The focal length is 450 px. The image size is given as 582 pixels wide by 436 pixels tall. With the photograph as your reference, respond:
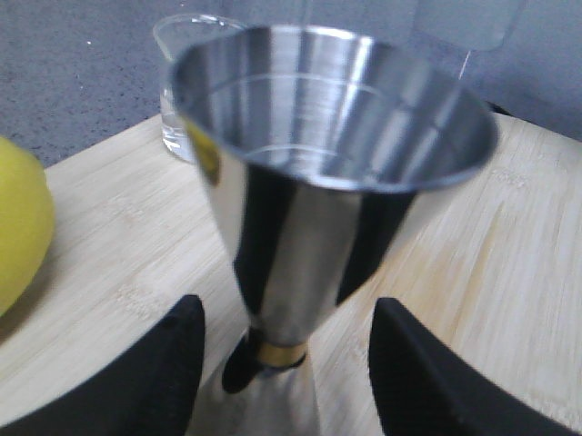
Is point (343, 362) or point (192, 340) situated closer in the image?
point (192, 340)

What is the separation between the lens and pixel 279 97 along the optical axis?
0.252 ft

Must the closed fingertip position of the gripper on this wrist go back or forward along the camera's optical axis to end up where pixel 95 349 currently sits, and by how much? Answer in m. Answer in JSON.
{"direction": "forward", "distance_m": 0.034}

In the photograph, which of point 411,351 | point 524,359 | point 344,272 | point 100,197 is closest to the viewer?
point 344,272

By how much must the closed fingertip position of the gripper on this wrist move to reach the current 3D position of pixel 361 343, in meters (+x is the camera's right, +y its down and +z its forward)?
(0.026, 0.021, 0.051)

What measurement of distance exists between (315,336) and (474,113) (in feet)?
0.391

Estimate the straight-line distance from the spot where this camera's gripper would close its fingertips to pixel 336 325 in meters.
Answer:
0.060

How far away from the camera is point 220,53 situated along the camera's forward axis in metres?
0.068

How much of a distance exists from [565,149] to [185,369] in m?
0.304

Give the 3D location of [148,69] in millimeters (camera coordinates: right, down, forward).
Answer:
(-108, -98, 340)

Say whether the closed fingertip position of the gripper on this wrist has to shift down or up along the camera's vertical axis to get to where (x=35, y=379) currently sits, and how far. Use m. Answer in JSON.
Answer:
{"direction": "down", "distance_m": 0.023}

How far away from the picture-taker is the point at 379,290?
7.41 inches

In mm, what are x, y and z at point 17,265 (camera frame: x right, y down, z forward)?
(-82, 20, 135)

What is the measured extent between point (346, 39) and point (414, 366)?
6.0cm

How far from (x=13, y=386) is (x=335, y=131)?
0.423ft

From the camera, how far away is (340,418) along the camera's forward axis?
0.478 ft

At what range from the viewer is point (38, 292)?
0.164 meters

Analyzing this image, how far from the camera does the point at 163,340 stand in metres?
0.088

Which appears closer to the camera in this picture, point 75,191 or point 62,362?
point 62,362

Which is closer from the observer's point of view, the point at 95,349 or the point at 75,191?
the point at 95,349

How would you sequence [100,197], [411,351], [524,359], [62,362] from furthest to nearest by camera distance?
[100,197], [524,359], [62,362], [411,351]

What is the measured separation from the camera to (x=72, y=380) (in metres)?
0.142

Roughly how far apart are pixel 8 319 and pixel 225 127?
131 millimetres

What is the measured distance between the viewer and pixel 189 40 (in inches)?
8.51

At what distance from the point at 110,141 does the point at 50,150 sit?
0.043 metres

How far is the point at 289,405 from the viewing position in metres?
0.113

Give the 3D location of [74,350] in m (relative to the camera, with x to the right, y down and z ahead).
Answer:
(-0.072, 0.050, 0.150)
